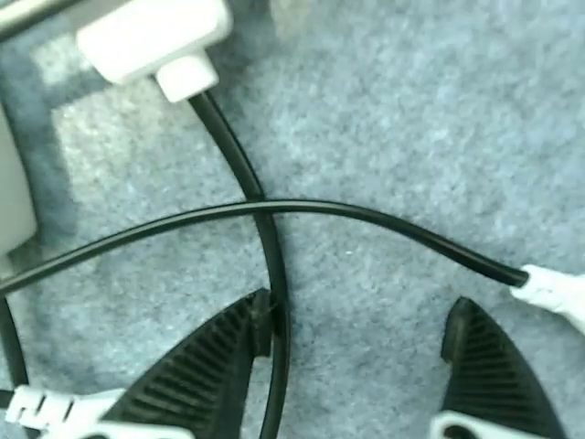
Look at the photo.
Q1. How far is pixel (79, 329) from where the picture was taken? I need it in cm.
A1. 14.5 cm

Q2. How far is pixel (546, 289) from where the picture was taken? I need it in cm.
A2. 11.6 cm

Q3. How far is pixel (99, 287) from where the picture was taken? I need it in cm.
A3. 13.9 cm

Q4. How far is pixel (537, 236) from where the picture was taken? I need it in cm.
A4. 12.8 cm

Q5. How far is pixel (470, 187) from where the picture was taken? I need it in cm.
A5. 12.4 cm

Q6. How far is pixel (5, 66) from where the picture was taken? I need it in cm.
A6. 11.7 cm

